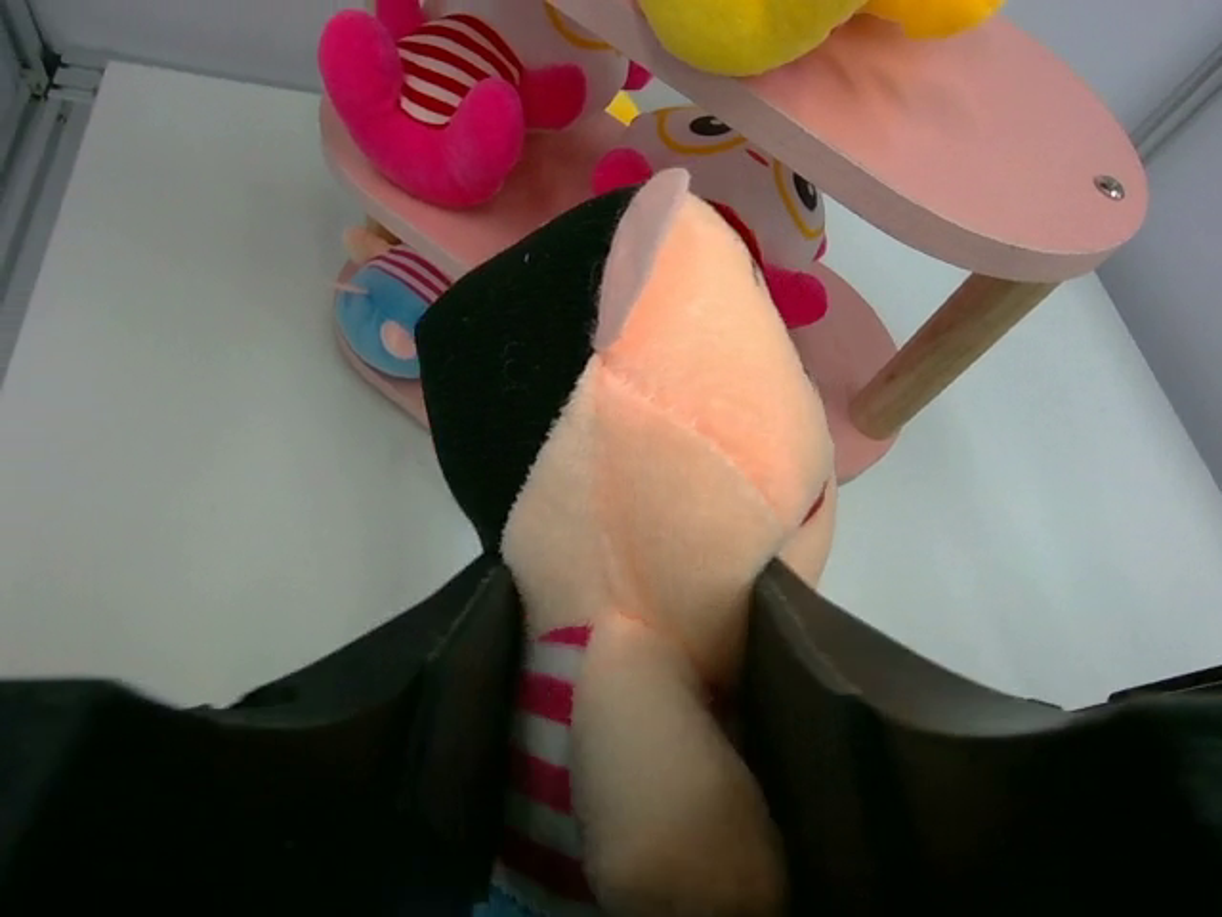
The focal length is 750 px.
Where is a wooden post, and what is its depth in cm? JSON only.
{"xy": [986, 306], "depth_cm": 32.9}
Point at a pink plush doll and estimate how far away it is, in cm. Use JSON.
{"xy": [440, 86], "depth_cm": 37.0}
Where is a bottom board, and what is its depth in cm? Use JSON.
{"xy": [846, 348], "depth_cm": 44.4}
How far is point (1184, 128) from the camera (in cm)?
86.9
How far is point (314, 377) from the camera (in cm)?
55.4
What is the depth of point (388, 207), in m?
0.402
